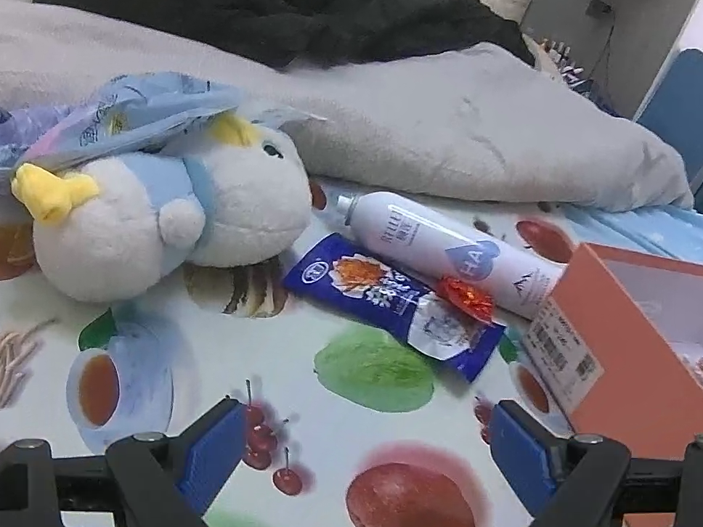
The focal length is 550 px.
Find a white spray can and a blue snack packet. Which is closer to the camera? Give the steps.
White spray can: at (444, 250), depth ≈ 49.0 cm
Blue snack packet: at (393, 308), depth ≈ 43.6 cm
Comparison: 43.6 < 49.0
Closer to the camera: blue snack packet
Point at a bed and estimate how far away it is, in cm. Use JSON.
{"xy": [139, 351], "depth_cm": 33.6}
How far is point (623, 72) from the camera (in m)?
1.963
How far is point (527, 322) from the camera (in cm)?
52.2
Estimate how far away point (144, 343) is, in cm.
34.3
